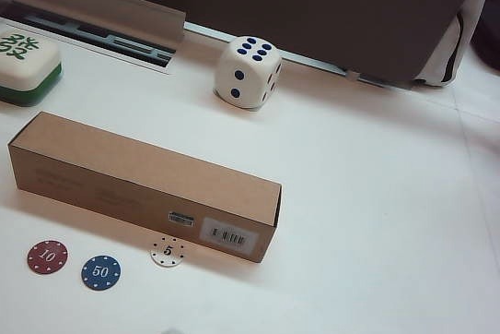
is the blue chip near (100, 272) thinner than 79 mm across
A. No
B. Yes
B.
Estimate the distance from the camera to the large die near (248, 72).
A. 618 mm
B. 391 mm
A.
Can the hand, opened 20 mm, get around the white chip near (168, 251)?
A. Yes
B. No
B.
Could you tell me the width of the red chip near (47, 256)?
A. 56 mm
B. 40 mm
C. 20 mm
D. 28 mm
B.
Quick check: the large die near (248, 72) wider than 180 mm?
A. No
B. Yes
A.
